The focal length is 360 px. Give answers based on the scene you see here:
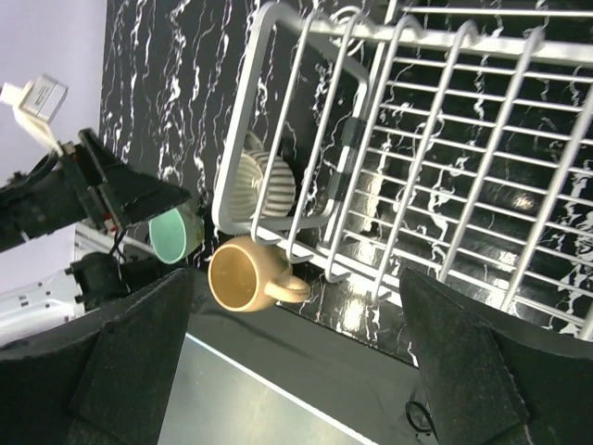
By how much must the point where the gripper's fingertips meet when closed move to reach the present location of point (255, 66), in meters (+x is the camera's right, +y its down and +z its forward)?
(-0.026, -0.118, 0.074)

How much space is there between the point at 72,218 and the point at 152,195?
0.256ft

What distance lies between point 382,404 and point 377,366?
4.8cm

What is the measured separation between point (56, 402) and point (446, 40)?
0.730ft

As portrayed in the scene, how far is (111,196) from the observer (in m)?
0.34

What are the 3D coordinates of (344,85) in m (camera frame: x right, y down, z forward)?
(0.055, -0.175, 0.449)

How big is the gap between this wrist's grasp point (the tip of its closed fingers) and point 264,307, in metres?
0.33

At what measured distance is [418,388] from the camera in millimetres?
423

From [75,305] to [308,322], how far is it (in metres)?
0.34

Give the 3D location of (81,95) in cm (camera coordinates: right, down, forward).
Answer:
(-47.2, -28.3, 77.2)

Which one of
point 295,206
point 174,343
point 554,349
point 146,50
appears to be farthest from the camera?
point 146,50

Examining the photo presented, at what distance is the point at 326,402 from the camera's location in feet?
1.62

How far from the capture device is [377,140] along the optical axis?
431 millimetres

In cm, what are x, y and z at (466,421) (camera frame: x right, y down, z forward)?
(4.2, 4.9, 9.0)

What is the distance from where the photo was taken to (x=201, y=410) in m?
0.64

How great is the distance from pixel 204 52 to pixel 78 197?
34.6 centimetres

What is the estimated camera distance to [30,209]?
0.33 metres

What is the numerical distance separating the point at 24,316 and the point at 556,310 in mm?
645

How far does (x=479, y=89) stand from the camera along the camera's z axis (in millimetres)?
368

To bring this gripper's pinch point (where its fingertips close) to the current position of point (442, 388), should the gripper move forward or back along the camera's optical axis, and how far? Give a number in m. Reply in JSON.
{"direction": "back", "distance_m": 0.045}

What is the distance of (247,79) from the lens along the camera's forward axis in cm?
22.3

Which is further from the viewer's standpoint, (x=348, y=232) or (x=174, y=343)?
(x=348, y=232)

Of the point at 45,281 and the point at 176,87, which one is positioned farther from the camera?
the point at 176,87

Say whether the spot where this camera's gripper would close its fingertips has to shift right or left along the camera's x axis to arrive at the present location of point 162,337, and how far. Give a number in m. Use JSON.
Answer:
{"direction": "left", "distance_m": 0.042}

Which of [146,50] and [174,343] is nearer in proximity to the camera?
[174,343]

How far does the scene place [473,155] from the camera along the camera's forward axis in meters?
0.38

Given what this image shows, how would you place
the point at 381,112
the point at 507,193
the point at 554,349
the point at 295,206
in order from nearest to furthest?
the point at 554,349
the point at 507,193
the point at 381,112
the point at 295,206
